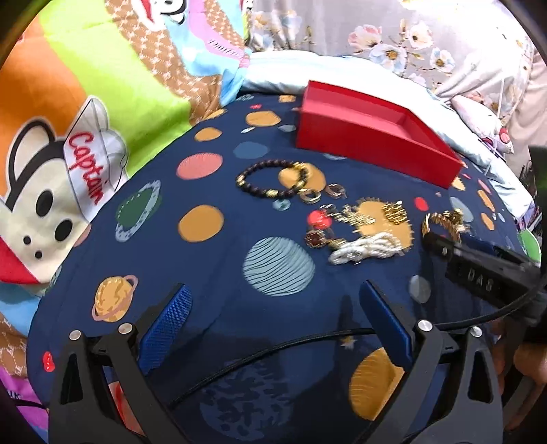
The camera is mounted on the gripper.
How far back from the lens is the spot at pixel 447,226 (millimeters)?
About 177 mm from the camera.
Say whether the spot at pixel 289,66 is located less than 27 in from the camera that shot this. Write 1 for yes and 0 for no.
1
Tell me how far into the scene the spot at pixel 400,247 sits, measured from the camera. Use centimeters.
Estimated at 15.2 cm.
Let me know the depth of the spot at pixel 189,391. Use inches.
Its depth is about 3.1 in.
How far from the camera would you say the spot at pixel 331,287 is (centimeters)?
I'd say 13.2 cm.
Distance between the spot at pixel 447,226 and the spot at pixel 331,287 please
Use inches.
Somewhere around 6.5 in.
